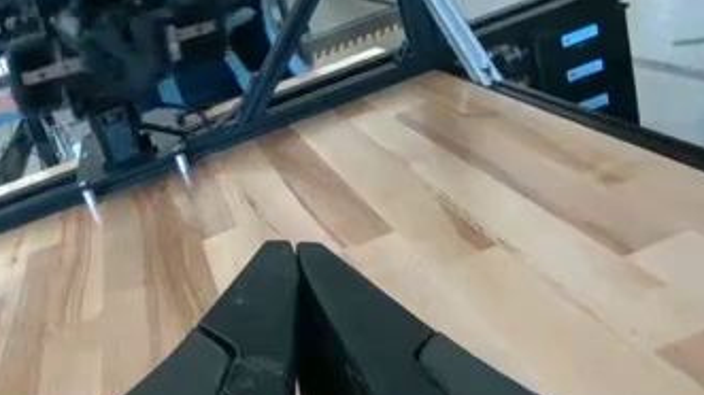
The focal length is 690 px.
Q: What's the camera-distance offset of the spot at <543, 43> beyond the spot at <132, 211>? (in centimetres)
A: Around 20.0 centimeters
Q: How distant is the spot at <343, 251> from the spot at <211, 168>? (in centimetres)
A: Around 27.3 centimeters
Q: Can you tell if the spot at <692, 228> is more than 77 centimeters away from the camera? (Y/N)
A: N
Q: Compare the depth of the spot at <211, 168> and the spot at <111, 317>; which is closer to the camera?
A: The spot at <111, 317>
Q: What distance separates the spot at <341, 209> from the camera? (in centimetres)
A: Around 55.4 centimeters
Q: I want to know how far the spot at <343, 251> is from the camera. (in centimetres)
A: Around 49.1 centimeters
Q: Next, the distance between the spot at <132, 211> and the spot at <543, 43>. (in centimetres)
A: Around 52.5 centimeters
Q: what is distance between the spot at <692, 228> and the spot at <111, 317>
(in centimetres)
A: Around 37.7 centimeters
